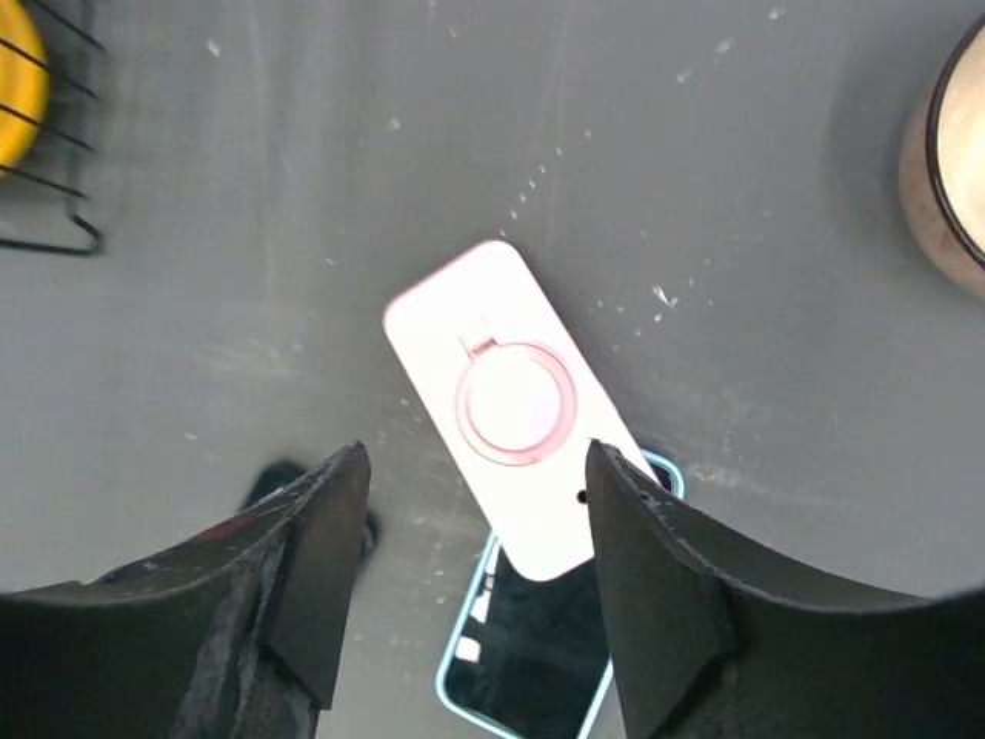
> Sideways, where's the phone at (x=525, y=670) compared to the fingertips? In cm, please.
right 1.9cm
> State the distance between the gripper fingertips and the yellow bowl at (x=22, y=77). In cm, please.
32.5cm
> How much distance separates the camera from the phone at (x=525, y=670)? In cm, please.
28.4cm
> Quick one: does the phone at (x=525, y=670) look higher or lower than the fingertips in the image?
lower
